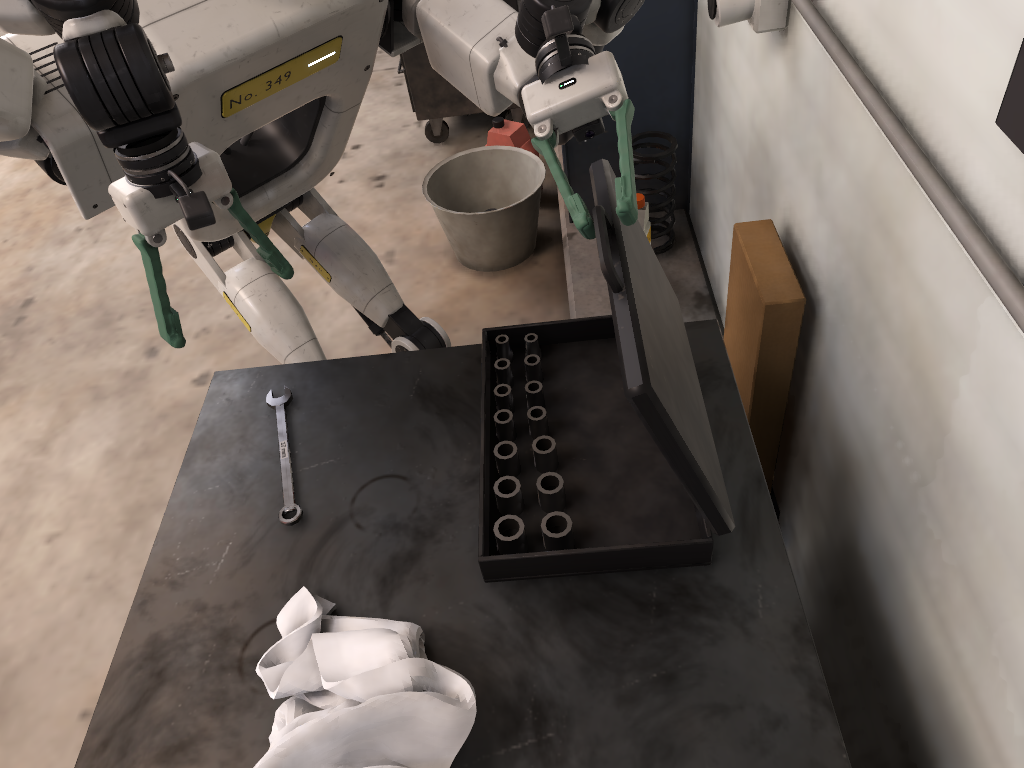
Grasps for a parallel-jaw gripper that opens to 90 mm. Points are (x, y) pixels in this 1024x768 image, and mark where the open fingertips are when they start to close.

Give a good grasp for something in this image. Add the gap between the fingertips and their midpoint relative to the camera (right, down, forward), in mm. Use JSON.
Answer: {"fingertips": [[266, 455], [303, 445]], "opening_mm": 48, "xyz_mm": [-292, 85, 1006]}

